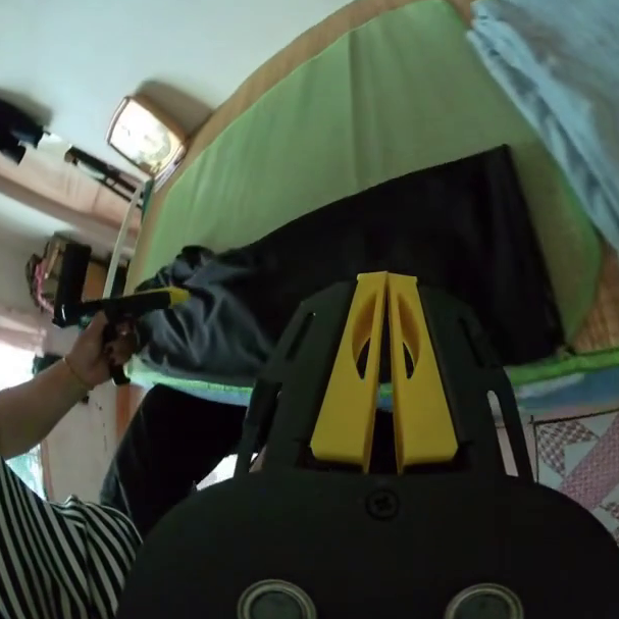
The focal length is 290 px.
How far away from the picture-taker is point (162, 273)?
869 mm

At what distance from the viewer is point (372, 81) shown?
442 millimetres

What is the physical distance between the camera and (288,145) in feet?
1.886

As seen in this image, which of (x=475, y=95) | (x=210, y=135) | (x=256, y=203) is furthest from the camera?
(x=210, y=135)

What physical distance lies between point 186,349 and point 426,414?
0.660m

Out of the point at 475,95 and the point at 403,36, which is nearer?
the point at 475,95

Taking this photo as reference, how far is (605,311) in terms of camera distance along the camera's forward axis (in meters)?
0.157

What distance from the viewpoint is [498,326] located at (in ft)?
0.718

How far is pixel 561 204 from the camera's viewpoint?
0.196 meters

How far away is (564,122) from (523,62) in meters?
0.114

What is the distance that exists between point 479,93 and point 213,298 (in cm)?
57.5

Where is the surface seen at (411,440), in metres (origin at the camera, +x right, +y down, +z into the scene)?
(0.023, 0.032, 0.062)

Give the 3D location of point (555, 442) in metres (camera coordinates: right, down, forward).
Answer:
(0.695, 0.421, 0.592)

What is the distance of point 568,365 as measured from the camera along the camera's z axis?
0.573ft

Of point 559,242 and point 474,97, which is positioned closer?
point 559,242

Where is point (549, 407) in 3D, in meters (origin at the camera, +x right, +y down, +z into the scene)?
(0.233, 0.106, 0.213)

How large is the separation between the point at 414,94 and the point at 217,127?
906 mm

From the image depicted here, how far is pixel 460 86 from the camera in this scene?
12.11 inches

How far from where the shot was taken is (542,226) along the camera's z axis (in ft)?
0.685

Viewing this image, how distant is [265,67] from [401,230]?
1044mm

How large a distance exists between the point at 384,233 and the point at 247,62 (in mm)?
1120

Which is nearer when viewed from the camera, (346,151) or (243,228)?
(346,151)

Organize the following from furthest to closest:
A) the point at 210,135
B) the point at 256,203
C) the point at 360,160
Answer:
the point at 210,135
the point at 256,203
the point at 360,160
